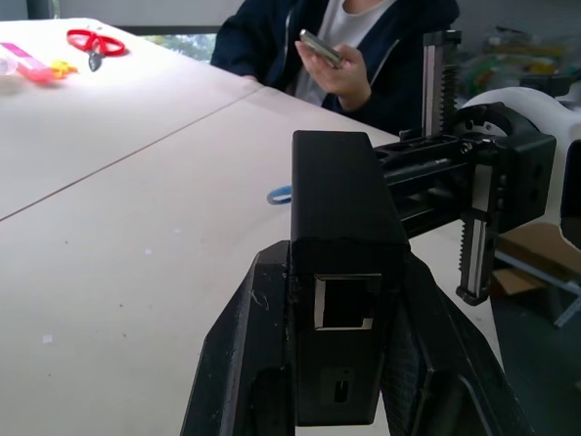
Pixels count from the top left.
What's the z-distance of the spot at pixel column 335, row 158 from the camera in centimetres? Return JSON. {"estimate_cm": 9.7}
What is the distance between the spot at pixel column 67, row 165 and the spot at pixel column 302, row 154, measured point to point in centimetres? Return JSON. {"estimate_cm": 34.6}
Quick one: depth of the spot at pixel column 67, row 165 in centimetres? Return JSON. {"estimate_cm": 36.7}
